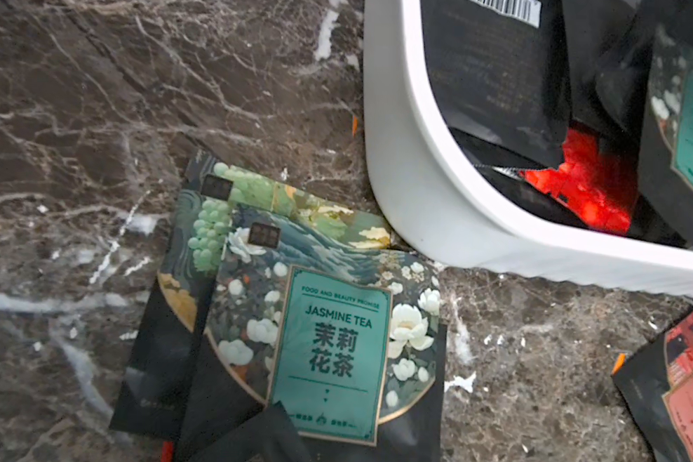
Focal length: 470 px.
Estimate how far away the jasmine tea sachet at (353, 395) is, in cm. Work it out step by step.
True size ~ 8.3 cm
Endpoints: (196, 359), (441, 416)
Size in the image = sqrt((441 - 196)**2 + (416 - 359)**2) = 252 px
Distance = focal length * true size / size in the image = 470 * 8.3 / 252 = 15.5 cm
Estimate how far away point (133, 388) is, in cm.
14.2
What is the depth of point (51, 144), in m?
0.149
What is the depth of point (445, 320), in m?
0.193
